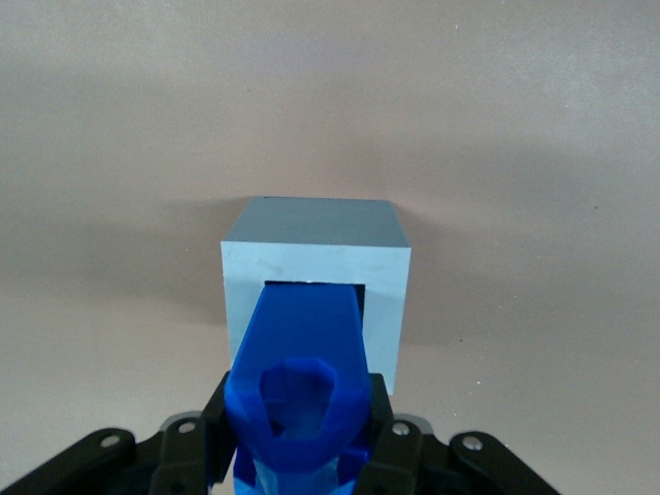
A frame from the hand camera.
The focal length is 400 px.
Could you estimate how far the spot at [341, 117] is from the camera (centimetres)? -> approximately 23.8 cm
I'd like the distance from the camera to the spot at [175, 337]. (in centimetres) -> approximately 29.7 cm
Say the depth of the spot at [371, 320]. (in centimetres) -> approximately 20.2 cm
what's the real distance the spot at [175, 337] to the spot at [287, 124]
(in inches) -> approximately 7.0 in
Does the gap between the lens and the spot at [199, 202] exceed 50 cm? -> no
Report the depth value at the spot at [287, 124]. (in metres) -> approximately 0.239 m
